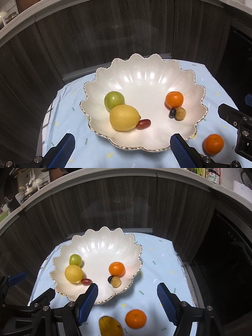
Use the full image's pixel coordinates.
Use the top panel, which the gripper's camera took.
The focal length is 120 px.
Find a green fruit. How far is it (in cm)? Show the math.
Position in the image: (114, 100)
Edge pixels: (104, 105), (122, 94)
Size in the image = sqrt((122 - 104)^2 + (105 - 94)^2) = 21 px
True size: about 4.9 cm
Depth = focal length * true size / size in the image = 120 * 4.9 / 21 = 28.0 cm
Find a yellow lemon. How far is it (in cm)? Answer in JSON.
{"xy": [123, 117], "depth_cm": 23.0}
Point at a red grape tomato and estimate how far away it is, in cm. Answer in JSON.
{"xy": [143, 123], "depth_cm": 24.9}
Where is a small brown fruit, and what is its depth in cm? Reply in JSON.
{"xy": [180, 113], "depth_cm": 24.0}
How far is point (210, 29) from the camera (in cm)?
43.6
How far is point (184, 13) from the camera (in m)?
0.386
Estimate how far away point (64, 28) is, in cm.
37.8
